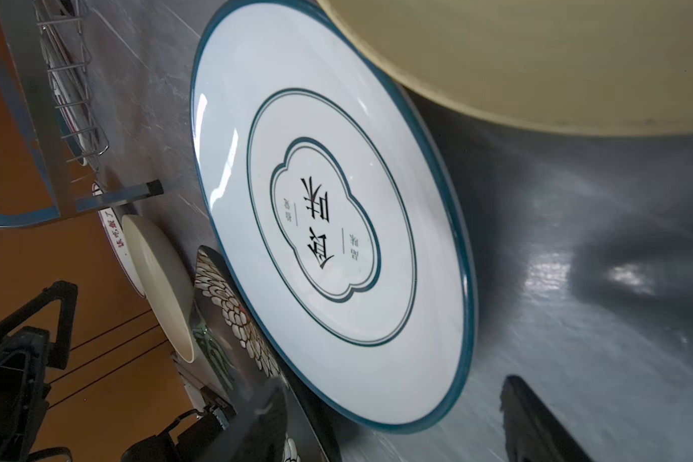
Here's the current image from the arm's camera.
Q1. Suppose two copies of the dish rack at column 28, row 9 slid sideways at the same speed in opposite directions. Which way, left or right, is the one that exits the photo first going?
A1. left

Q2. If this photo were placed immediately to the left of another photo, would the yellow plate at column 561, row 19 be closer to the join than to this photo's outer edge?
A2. yes

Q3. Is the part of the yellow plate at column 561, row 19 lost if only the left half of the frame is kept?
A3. yes

